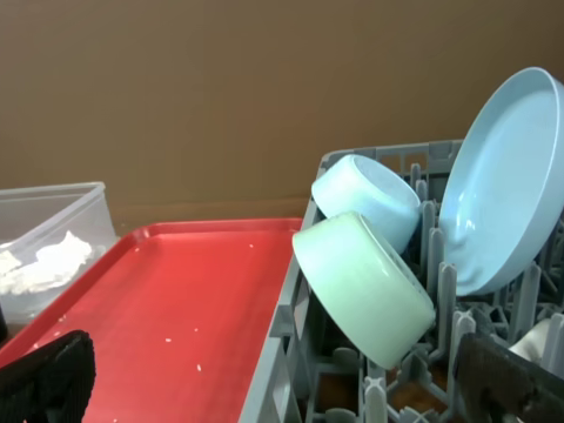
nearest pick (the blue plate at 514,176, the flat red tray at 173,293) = The blue plate
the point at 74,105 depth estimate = 67.2 centimetres
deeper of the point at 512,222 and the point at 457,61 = The point at 457,61
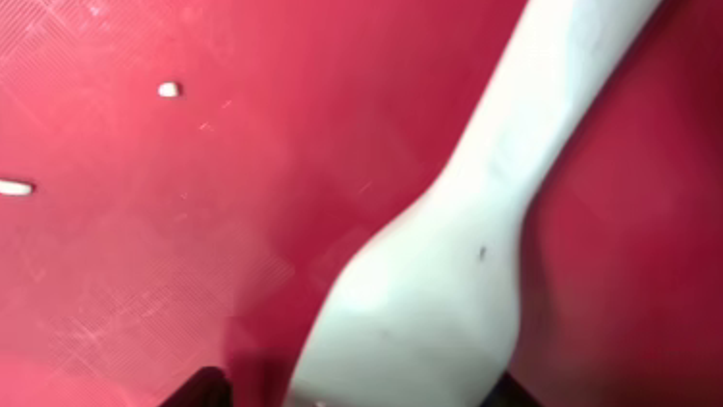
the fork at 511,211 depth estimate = 8.0 centimetres
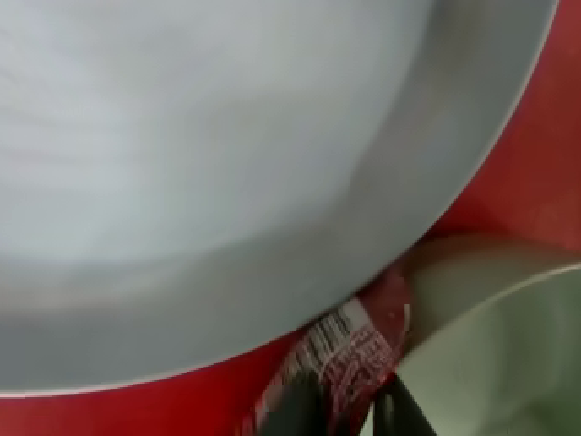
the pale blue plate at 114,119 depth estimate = 11.5 centimetres
